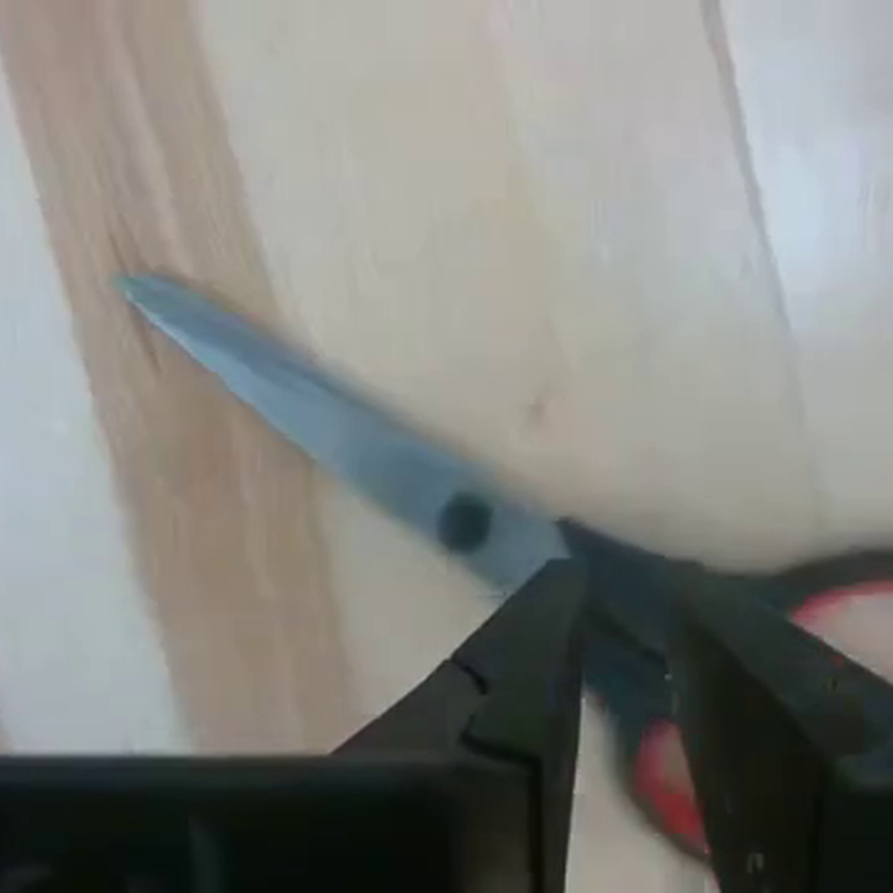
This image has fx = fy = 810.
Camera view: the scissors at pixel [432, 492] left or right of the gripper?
Left.
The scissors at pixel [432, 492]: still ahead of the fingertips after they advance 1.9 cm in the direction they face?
Yep.
